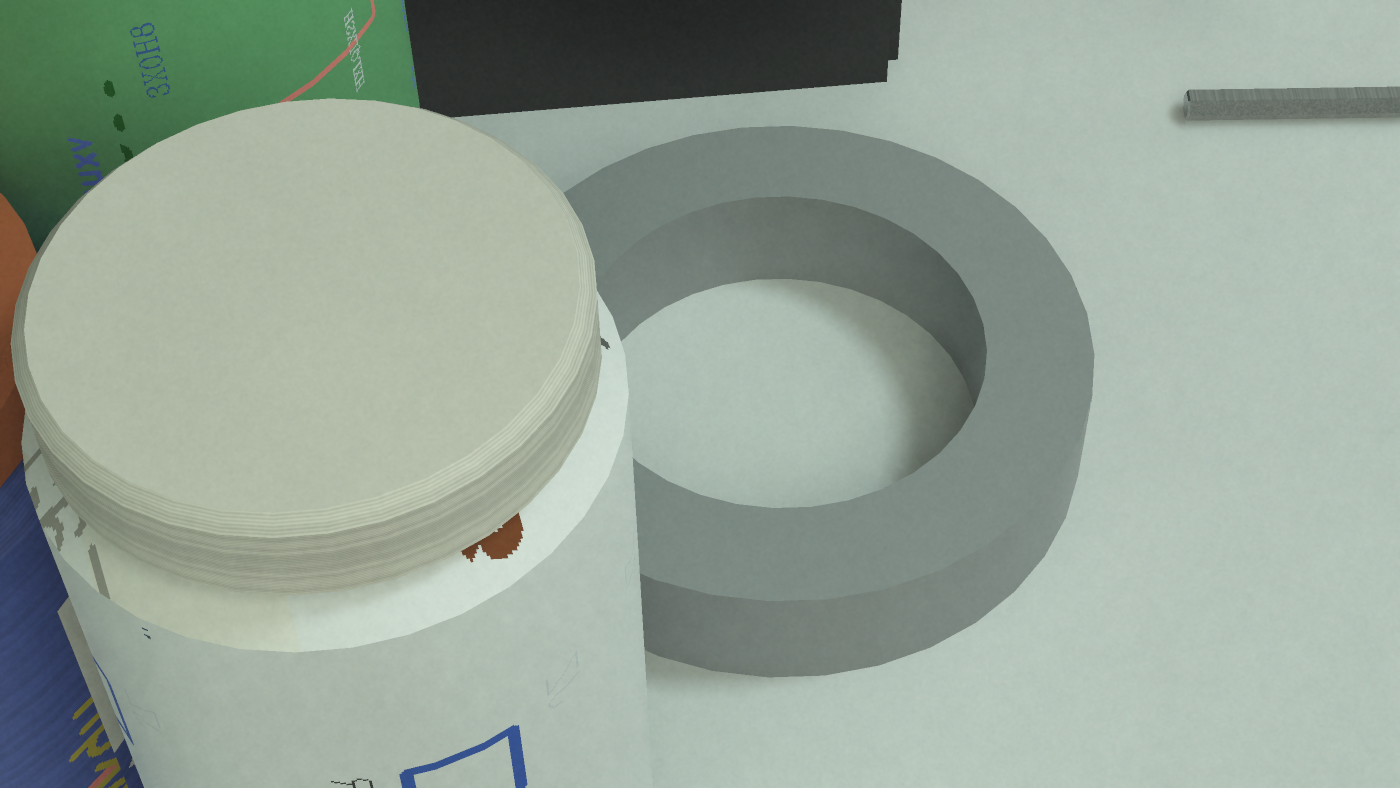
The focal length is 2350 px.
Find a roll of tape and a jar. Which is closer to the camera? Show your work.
Roll of tape: pixel (906, 259), depth ~ 46.1 cm
Jar: pixel (340, 459), depth ~ 26.0 cm
Compare the depths: 26.0 < 46.1
Closer: jar
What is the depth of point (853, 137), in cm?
47.1
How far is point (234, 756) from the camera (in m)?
0.289
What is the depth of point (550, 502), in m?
0.276
